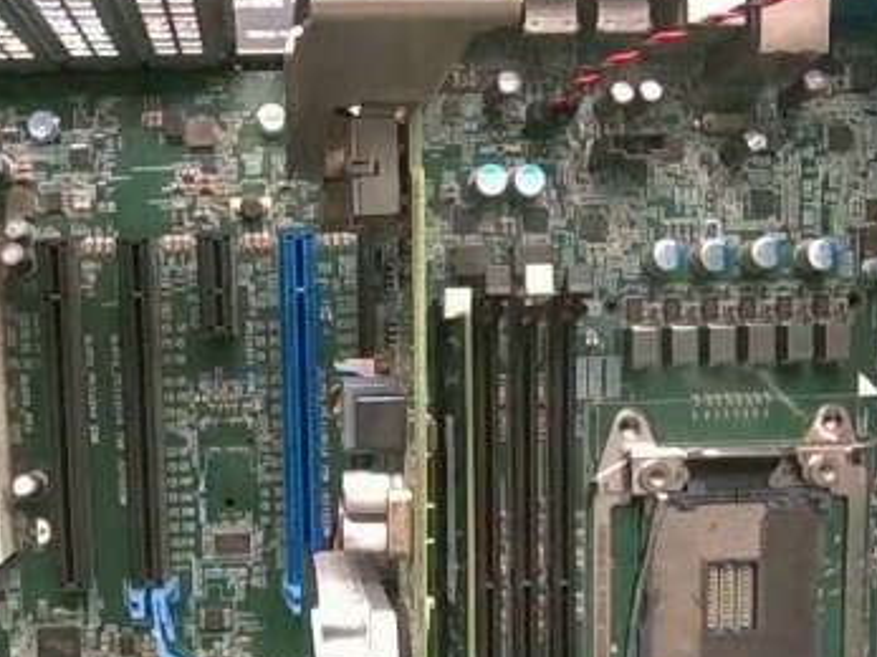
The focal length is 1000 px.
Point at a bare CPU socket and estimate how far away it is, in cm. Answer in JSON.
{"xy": [734, 587], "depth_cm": 27.2}
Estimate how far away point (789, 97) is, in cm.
25.7
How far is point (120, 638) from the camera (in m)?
0.27
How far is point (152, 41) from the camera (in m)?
0.23
